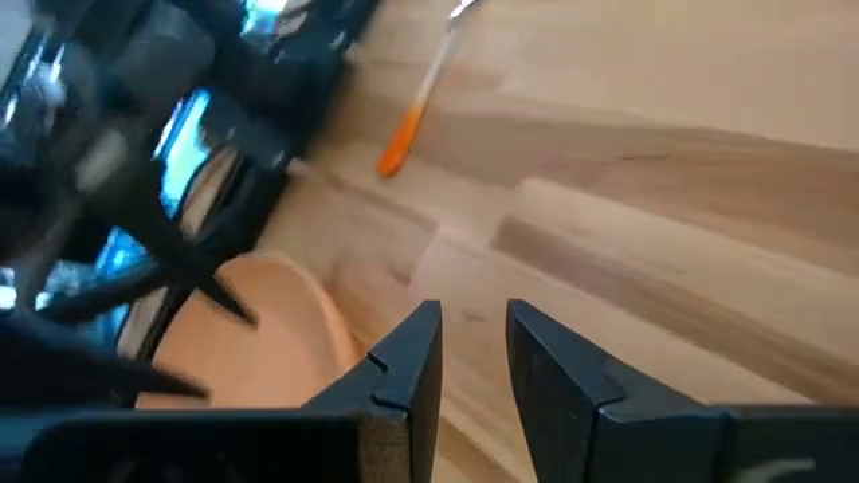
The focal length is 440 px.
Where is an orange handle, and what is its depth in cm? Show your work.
Location: (395, 154)
Endpoints: (383, 176), (424, 102)
Apparent size = sqrt((424 - 383)^2 + (176 - 102)^2) = 85 px
Actual size: about 5.9 cm
Depth = focal length * actual size / apparent size = 440 * 5.9 / 85 = 30.5 cm
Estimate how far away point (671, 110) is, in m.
0.201
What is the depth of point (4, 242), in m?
0.155
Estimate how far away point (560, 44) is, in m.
0.250
